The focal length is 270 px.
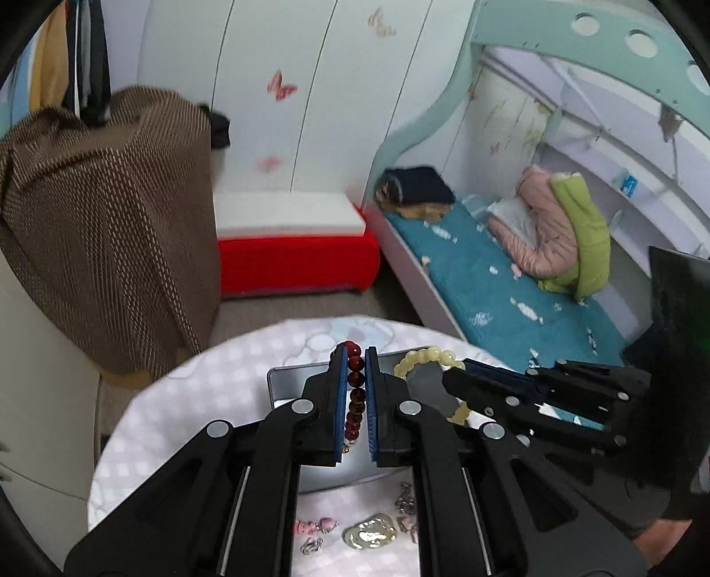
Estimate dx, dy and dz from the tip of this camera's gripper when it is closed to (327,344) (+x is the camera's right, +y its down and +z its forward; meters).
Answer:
(-0.030, 0.029, 0.160)

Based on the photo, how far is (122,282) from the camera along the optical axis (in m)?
0.373

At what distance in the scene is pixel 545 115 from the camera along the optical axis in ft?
3.909

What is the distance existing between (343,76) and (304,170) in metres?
0.469

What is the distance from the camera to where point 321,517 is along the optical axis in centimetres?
16.0

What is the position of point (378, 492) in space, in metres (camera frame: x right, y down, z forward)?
(0.020, 0.179, 0.186)

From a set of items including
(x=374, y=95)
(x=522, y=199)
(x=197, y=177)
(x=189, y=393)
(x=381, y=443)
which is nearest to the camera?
(x=381, y=443)

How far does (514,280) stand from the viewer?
1029 mm

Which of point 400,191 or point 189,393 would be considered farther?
point 400,191

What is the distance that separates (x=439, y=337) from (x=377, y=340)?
0.085 metres

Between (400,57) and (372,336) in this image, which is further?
(400,57)

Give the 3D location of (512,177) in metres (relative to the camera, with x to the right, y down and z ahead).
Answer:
(1.058, -0.727, 1.512)

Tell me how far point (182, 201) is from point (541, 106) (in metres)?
1.938

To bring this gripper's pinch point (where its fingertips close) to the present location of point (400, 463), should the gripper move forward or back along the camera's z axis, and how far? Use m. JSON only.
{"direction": "back", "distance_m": 0.063}

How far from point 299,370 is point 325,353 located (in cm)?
9.0

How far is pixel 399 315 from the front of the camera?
1.310m

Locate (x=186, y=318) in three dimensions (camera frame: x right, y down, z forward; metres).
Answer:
(-0.358, 0.069, 0.495)

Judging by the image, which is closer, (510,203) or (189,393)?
(189,393)

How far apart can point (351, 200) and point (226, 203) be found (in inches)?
24.09

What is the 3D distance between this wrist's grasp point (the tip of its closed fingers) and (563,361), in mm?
135

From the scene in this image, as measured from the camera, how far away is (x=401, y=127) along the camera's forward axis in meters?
1.119

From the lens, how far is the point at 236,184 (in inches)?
42.42

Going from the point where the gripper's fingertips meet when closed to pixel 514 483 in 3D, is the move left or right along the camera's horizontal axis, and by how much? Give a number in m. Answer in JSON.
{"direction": "right", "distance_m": 0.039}

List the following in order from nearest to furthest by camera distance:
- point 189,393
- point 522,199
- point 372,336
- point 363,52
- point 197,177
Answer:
point 189,393
point 372,336
point 197,177
point 363,52
point 522,199

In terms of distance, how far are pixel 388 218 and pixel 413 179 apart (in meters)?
0.214

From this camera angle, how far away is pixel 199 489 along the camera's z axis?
42 millimetres

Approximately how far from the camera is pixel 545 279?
1.052 m
